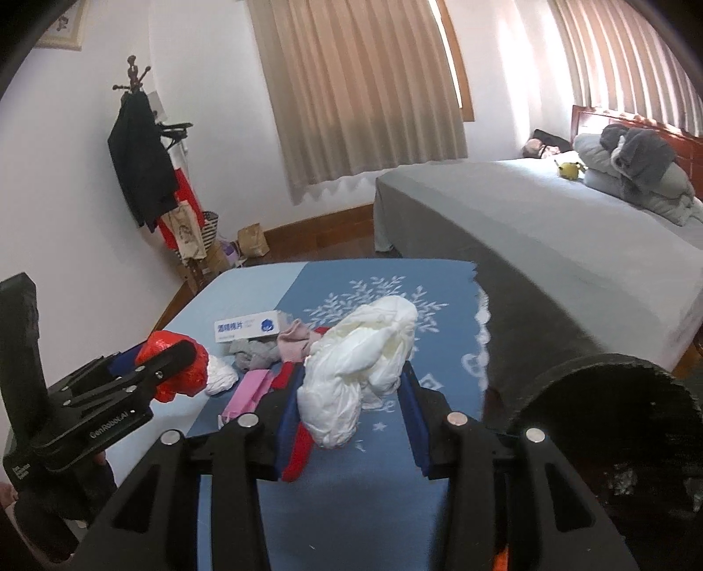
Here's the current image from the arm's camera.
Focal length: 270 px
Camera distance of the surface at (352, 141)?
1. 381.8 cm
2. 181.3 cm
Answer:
2. 181.3 cm
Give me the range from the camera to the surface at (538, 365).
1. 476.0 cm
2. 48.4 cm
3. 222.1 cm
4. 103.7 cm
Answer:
2. 48.4 cm
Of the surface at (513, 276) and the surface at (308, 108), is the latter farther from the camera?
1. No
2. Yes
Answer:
2. Yes
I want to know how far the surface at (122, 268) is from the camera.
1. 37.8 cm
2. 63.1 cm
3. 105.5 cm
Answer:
3. 105.5 cm
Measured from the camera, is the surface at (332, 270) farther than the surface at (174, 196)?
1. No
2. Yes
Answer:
1. No
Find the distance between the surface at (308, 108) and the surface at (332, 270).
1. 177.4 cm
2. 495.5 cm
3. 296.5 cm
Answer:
1. 177.4 cm
